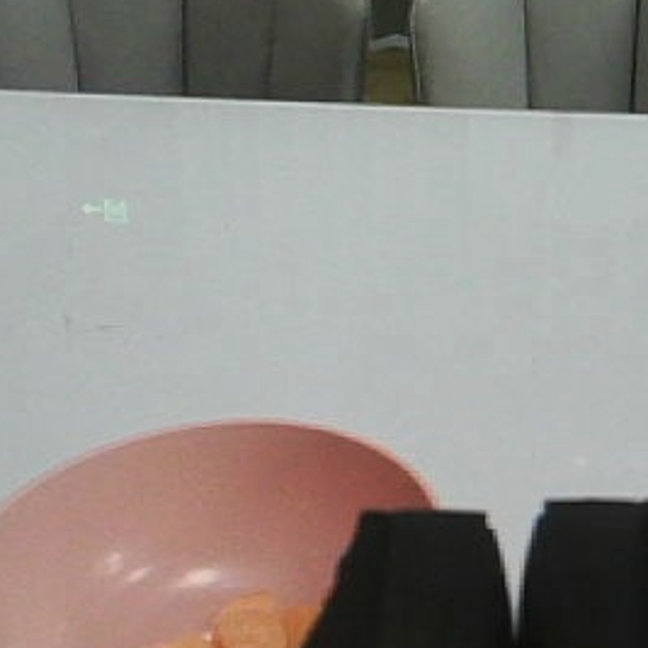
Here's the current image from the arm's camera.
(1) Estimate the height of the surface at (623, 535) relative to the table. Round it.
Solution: 8 inches.
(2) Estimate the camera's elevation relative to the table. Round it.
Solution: 10 inches.
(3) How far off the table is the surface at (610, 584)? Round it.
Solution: 8 inches.
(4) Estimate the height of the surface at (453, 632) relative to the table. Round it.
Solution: 8 inches.
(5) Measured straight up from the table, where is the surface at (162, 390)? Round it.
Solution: 0 inches.
